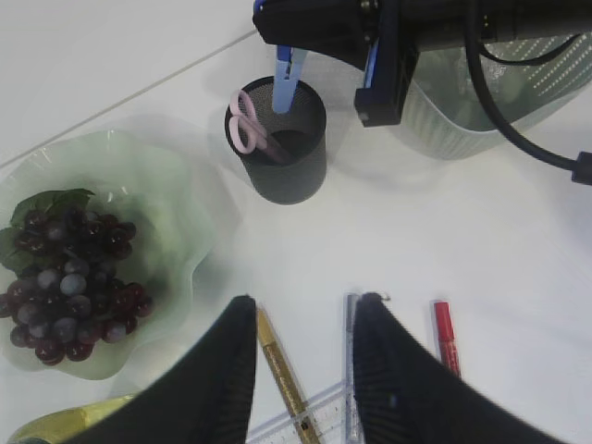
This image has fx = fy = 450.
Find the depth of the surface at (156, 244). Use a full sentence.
The z-distance from the camera to the surface at (156, 244) is 0.463m.
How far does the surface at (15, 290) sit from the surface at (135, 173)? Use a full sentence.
The vector from the surface at (135, 173) to the surface at (15, 290) has a length of 0.153m.
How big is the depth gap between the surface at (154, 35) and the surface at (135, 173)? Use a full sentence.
The distance from the camera to the surface at (154, 35) exceeds that to the surface at (135, 173) by 0.085m.
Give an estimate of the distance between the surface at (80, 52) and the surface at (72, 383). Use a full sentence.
Between the surface at (80, 52) and the surface at (72, 383), the distance is 0.374m.
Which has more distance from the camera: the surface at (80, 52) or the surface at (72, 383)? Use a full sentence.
As for the surface at (72, 383) and the surface at (80, 52), the farther away is the surface at (80, 52).
